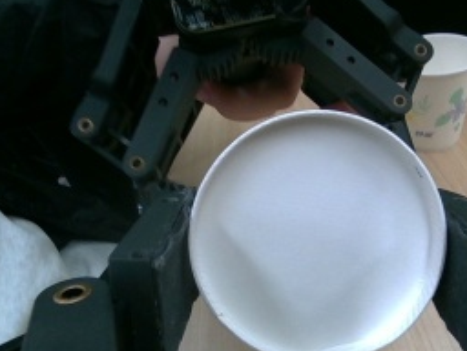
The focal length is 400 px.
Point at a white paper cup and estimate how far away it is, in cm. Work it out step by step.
Pixel: (446, 85)
Edges: (431, 148), (457, 36)
Apparent size = sqrt((457 - 431)^2 + (148 - 36)^2) = 115 px
Real size ≈ 9.5 cm
Depth = focal length * real size / apparent size = 400 * 9.5 / 115 = 33.0 cm
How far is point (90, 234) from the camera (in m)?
0.359
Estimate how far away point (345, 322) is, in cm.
8.5
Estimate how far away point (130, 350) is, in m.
0.072
